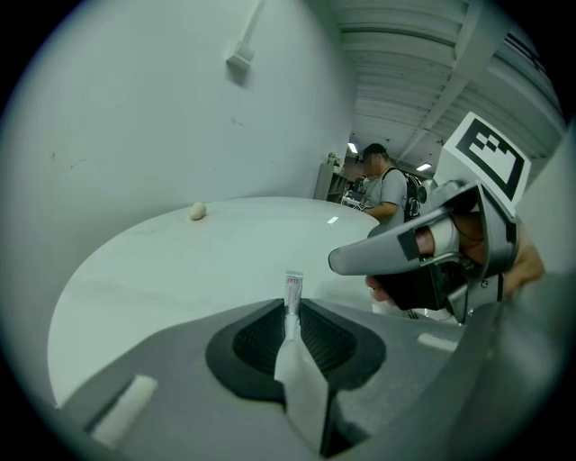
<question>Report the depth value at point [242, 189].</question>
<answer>585 millimetres</answer>
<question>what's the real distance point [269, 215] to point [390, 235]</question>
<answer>392 millimetres</answer>
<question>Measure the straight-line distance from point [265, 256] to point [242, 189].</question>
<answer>445 millimetres</answer>
